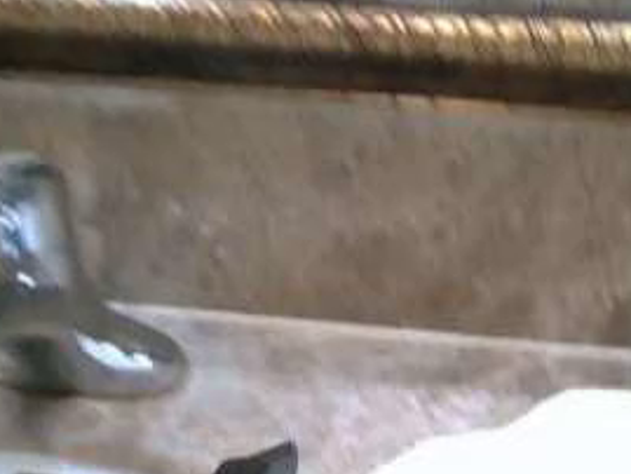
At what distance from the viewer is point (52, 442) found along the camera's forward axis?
0.477 metres

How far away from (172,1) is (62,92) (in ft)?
0.317

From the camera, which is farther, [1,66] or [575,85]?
[1,66]

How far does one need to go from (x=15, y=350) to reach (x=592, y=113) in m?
0.374

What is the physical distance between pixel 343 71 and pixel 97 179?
0.186 m

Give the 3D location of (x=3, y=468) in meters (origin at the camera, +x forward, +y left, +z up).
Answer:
(0.474, 0.178, -0.100)

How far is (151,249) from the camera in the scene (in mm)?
558

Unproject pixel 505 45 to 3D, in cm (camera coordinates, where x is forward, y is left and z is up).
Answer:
(45.2, -11.9, 8.9)

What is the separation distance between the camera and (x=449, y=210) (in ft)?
1.638

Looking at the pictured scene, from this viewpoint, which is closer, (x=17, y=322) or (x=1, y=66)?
(x=17, y=322)

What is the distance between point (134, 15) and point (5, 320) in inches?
6.27

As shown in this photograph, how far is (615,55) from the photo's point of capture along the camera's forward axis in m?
0.438

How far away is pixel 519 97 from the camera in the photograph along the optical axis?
0.466 meters

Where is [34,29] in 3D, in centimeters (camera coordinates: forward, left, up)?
(52.0, 17.8, 10.2)

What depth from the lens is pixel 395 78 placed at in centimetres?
48.0

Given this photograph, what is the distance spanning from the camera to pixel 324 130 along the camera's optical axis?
50.2 cm

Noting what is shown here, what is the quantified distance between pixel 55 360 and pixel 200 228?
11.3 cm

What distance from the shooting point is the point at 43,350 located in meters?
0.486

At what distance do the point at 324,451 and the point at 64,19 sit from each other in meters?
0.265

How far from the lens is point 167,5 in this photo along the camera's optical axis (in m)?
0.495
